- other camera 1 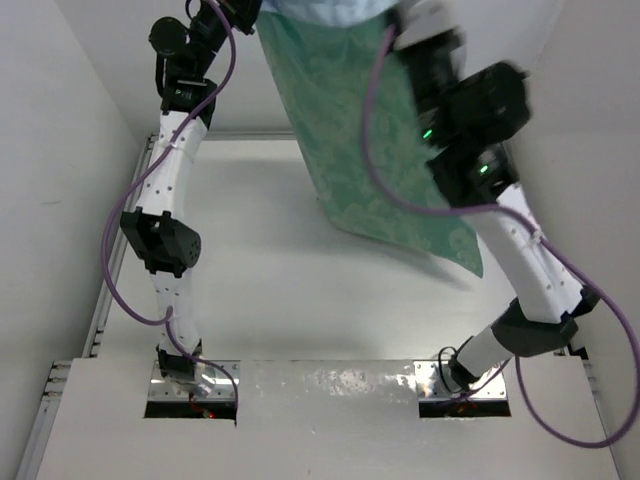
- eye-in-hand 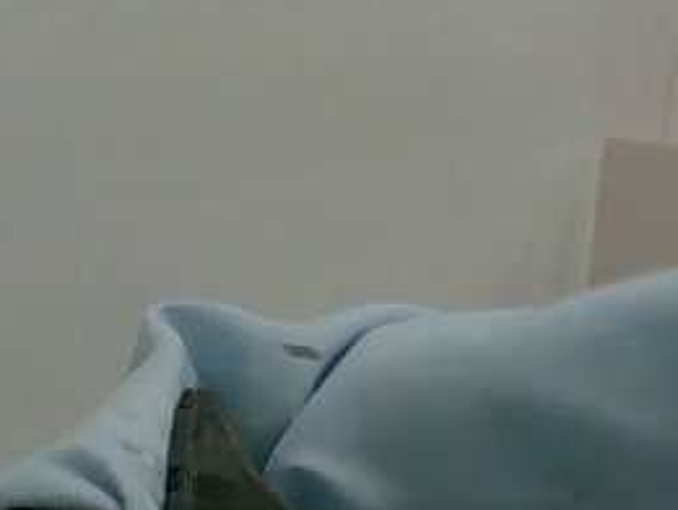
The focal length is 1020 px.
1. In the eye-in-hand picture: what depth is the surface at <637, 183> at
0.819m
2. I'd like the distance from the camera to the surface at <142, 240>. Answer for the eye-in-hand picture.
0.472m
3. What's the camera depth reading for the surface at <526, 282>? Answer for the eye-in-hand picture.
0.783m
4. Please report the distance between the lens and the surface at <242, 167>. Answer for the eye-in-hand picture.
0.515m
